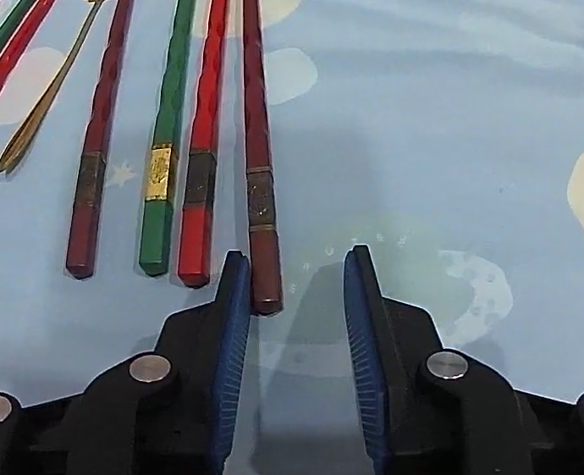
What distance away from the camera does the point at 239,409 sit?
0.394 ft

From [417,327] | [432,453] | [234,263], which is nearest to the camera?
[432,453]

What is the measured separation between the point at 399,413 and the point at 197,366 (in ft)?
0.109

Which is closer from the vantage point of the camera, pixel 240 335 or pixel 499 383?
pixel 499 383

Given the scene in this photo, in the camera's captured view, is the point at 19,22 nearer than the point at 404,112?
No

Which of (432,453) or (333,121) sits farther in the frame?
(333,121)

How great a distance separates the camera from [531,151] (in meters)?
0.137

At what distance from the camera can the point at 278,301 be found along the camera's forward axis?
0.421 feet

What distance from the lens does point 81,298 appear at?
0.139m

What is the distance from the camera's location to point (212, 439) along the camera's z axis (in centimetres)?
7.4

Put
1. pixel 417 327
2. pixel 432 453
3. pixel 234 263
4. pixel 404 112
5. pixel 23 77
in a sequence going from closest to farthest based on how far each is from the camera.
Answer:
1. pixel 432 453
2. pixel 417 327
3. pixel 234 263
4. pixel 404 112
5. pixel 23 77

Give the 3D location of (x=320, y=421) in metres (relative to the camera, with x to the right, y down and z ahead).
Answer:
(0.006, 0.043, 0.116)

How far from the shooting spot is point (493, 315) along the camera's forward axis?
4.72 inches

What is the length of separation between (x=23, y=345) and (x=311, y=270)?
85 millimetres

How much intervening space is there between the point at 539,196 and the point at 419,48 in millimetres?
65

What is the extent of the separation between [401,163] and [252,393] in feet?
0.240

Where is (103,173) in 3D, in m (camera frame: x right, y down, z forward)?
(-0.059, -0.018, 0.156)

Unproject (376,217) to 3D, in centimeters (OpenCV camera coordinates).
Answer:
(2.2, -0.5, 13.7)

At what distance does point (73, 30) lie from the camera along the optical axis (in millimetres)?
196

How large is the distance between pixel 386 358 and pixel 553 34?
134mm

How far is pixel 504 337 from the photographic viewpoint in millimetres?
117

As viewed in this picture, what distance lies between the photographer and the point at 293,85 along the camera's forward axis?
161mm

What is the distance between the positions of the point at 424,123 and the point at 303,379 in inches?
3.16
